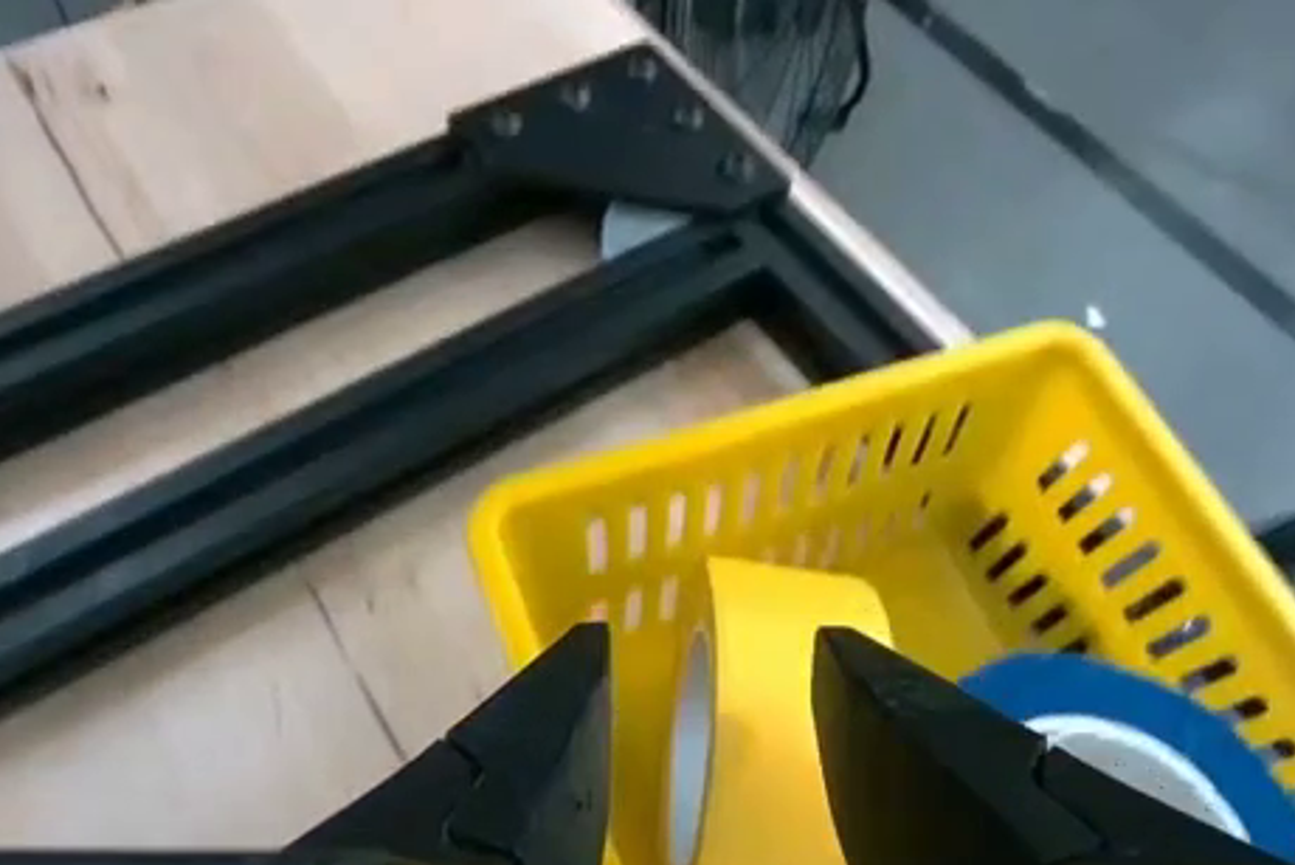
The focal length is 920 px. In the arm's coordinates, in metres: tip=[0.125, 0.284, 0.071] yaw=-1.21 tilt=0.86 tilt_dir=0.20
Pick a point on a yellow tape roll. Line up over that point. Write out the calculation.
Yellow tape roll: at (767, 759)
Going straight down, the gripper lands at: (690, 698)
Offset right in the picture: about 0.010 m
Offset up in the picture: about -0.007 m
Picture right, in the arm's axes = (cos(yaw), sin(yaw)) = (cos(-1.21), sin(-1.21)) = (0.353, -0.936)
Picture up, in the arm's axes = (-sin(yaw), cos(yaw)) = (0.936, 0.353)
Move = offset right * picture right + offset up * picture up = 0.010 * (0.353, -0.936) + (-0.007) * (0.936, 0.353) = (-0.003, -0.012) m
New position = tip + move = (0.125, 0.284) + (-0.003, -0.012) = (0.122, 0.272) m
Length of the move = sqrt((-0.003)^2 + (-0.012)^2) = 0.012 m
Lined up before moving (within 0.02 m)? 0.012 < 0.02, so yes
